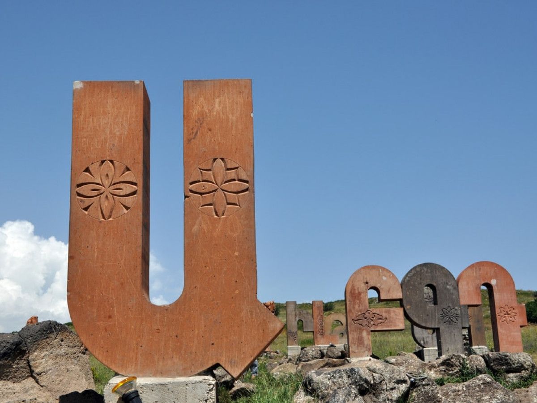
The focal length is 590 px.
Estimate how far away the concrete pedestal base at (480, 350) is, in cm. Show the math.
Edge pixels: (470, 350), (489, 350)
Real span: about 36.5 cm
Span in pixels = 489 - 470 = 19 px
Distance from the camera = focal length * real span / span in pixels = 590 * 36.5 / 19 = 1133.4 cm
